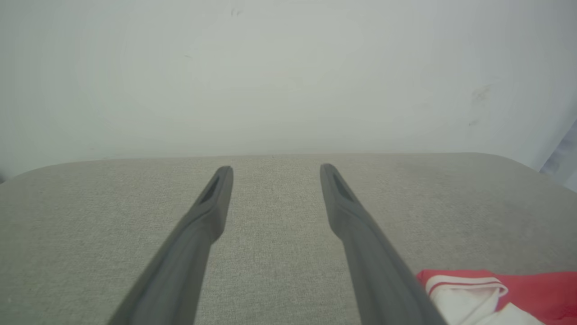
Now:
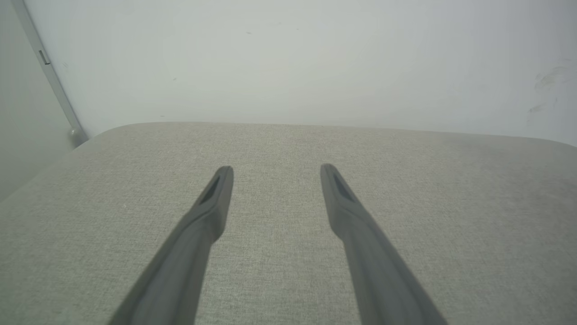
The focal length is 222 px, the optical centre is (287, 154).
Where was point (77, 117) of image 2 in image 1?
out of view
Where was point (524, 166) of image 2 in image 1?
[470, 190]
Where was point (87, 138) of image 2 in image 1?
[4, 179]
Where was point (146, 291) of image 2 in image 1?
on the gripper
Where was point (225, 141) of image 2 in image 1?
[156, 187]
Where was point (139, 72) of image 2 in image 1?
[59, 101]
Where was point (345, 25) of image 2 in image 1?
[290, 50]
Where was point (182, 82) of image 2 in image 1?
[112, 111]
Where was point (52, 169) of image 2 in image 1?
out of view
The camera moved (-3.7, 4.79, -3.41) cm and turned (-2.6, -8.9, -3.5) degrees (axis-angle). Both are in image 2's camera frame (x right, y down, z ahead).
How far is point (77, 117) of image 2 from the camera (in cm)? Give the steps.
Match in image 1: out of view, so can't triangulate
Estimated depth ≈ 68.2 cm
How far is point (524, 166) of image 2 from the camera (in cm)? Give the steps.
Match in image 1: (470, 190)
Lens distortion: too large to triangulate
Estimated depth ≈ 35.4 cm
